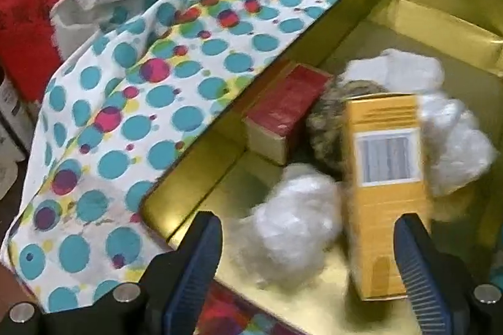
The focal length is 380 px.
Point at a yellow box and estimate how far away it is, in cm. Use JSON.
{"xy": [382, 140], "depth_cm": 14.8}
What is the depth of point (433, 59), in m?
0.254
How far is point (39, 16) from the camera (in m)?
0.304
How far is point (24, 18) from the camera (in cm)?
30.1
